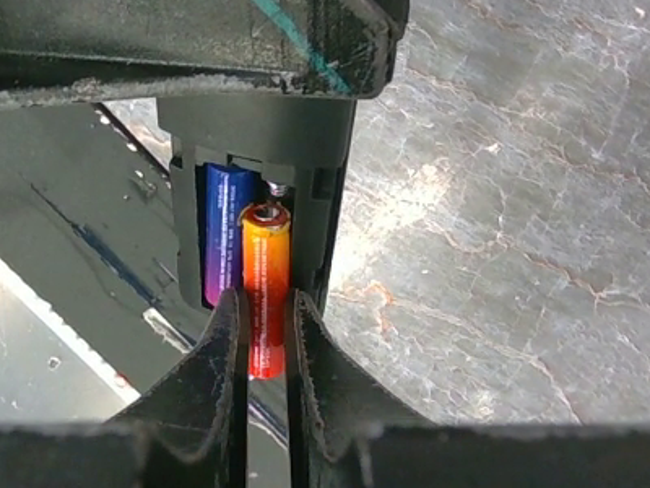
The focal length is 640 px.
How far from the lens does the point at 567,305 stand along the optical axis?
0.300m

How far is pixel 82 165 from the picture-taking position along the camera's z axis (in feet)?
1.045

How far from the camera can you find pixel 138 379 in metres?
0.368

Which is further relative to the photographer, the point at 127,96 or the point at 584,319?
the point at 584,319

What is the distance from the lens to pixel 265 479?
0.377 metres

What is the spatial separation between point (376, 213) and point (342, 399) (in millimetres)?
219

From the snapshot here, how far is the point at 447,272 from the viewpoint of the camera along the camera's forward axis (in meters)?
0.305

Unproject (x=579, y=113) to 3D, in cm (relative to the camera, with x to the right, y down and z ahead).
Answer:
(10.3, -5.3, 26.5)

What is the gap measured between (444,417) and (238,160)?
0.252 meters

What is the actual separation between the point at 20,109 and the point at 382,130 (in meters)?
0.185

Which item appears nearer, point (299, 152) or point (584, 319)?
point (299, 152)

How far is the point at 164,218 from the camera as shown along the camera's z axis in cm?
32.3

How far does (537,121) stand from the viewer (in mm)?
269

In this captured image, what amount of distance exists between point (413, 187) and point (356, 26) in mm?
202

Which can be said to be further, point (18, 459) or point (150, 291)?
point (150, 291)

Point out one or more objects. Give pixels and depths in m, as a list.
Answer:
- blue battery [225,230]: 0.135 m
- orange battery [267,278]: 0.138 m

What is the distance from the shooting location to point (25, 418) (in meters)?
0.403

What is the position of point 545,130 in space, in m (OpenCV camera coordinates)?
(0.091, -0.047, 0.270)
